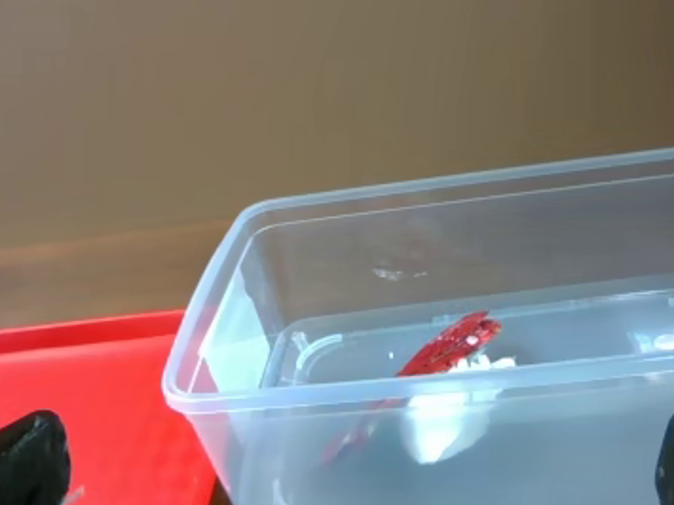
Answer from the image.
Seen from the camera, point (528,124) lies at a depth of 0.573 m.
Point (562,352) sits 0.371 m from the camera.
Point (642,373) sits 0.214 m from the camera.
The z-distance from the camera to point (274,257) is 0.395 m.
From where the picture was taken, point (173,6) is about 0.549 m away.
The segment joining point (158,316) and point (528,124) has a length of 0.373 m.
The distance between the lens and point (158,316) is 0.469 m.
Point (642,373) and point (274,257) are 0.236 m apart.
